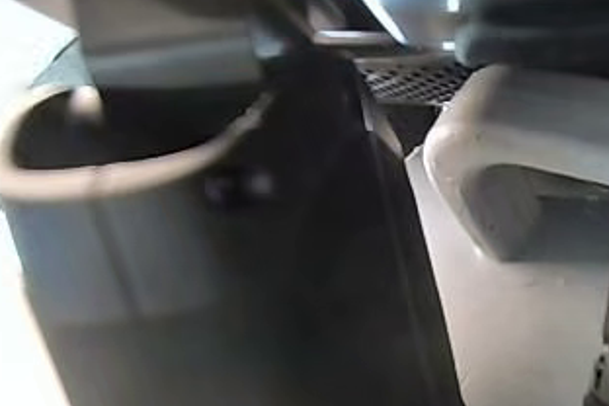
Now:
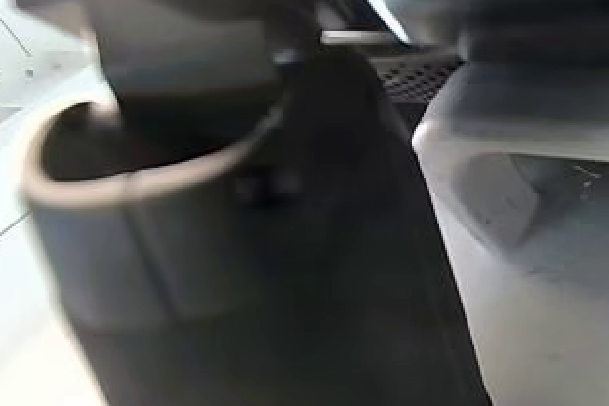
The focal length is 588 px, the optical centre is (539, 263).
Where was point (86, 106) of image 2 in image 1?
on the gripper
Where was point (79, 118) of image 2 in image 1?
on the gripper
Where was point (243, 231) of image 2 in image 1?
on the gripper
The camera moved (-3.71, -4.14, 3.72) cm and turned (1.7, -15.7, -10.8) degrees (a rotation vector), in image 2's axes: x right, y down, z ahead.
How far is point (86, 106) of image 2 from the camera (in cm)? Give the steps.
Same point in image 1: it moves with the camera, so can't triangulate
Depth ≈ 5.2 cm
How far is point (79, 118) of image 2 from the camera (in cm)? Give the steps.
Same point in image 1: it moves with the camera, so can't triangulate
Depth ≈ 5.1 cm
